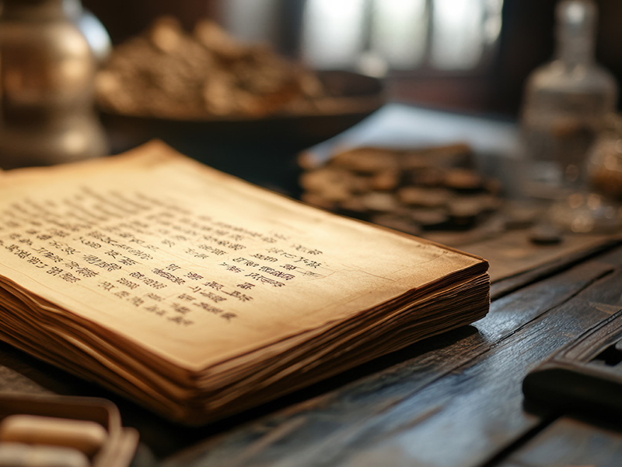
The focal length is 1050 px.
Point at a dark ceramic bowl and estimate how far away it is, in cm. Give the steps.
Pixel: (255, 135)
Opposite edges: (112, 149), (383, 102)
Size in pixels = √((383 − 112)² + (149 − 102)²) = 275 px
Actual size ≈ 17.8 cm
Distance = focal length × actual size ÷ size in pixels = 1050 × 17.8 ÷ 275 = 68.0 cm
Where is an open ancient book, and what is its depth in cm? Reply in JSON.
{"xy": [162, 279], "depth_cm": 42.6}
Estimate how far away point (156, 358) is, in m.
0.360
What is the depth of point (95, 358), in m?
0.379
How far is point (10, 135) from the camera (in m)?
0.699
